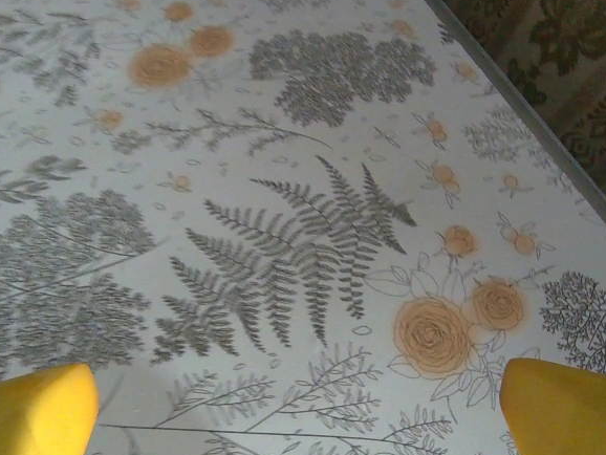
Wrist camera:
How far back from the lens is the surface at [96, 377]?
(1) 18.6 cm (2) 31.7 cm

1

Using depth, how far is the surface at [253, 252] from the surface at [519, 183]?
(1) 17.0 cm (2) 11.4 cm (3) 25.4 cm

1

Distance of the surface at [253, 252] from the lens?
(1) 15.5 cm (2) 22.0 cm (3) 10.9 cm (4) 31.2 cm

2

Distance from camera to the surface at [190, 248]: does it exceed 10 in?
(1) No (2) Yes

1

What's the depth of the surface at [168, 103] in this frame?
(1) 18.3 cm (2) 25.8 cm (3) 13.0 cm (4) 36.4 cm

2

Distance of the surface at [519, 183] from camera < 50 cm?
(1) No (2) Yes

2

